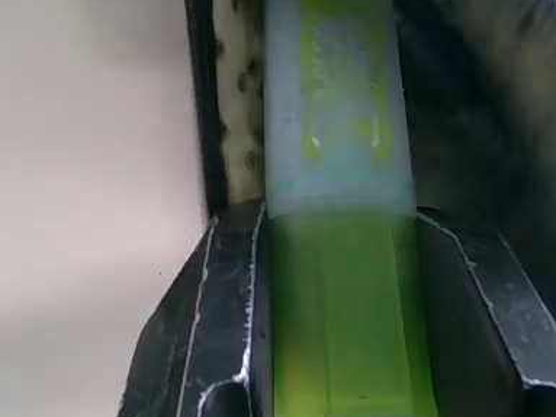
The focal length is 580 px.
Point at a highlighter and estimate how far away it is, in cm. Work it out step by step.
Pixel: (333, 100)
Edge pixels: (265, 163), (410, 157)
Size in the image = √((410 − 265)² + (163 − 157)²) = 145 px
Actual size ≈ 2.3 cm
Distance = focal length × actual size ÷ size in the image = 580 × 2.3 ÷ 145 = 9.2 cm
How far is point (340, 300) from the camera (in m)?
0.078
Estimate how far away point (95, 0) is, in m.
0.124
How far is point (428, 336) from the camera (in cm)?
7.8
